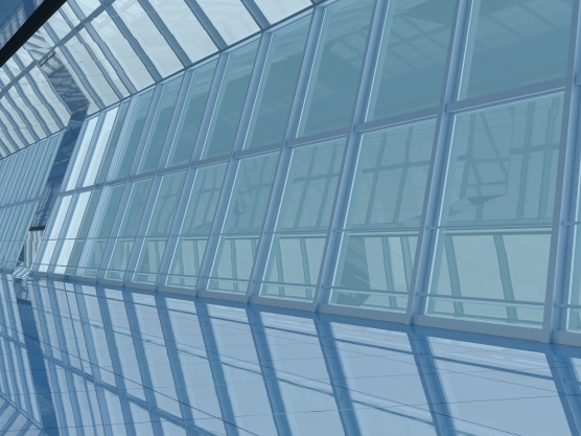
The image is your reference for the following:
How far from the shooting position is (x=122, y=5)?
11483 millimetres

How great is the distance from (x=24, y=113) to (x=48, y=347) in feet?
54.5

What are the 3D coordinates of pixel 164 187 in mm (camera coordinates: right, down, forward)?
(-4961, -1103, 36460)

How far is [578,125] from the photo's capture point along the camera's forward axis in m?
8.64

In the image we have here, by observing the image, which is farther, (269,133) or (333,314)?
(269,133)

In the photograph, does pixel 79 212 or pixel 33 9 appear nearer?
pixel 33 9

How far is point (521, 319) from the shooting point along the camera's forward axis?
4578 cm

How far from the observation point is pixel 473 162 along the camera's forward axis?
44.9 meters

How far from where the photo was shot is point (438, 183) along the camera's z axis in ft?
34.0

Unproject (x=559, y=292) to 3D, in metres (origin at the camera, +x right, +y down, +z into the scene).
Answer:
(2.26, 0.55, 8.39)

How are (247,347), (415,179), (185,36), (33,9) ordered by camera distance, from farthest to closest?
(415,179), (185,36), (33,9), (247,347)

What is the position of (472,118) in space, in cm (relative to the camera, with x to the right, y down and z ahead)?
(897, -479, 4541)

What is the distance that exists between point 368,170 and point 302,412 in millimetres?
35916

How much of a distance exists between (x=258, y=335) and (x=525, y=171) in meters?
40.2

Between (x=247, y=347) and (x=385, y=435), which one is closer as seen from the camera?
(x=385, y=435)

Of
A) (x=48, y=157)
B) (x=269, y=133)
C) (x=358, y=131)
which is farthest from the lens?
(x=48, y=157)

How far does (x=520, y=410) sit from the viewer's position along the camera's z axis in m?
4.85

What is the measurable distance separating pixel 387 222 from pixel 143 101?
1188 cm

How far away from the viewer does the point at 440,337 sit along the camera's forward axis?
8.68 metres

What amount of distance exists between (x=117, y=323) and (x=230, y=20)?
6.22m

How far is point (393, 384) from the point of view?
223 inches

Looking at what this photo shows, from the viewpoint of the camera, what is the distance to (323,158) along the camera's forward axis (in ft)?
127

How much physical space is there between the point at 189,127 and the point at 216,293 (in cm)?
2351
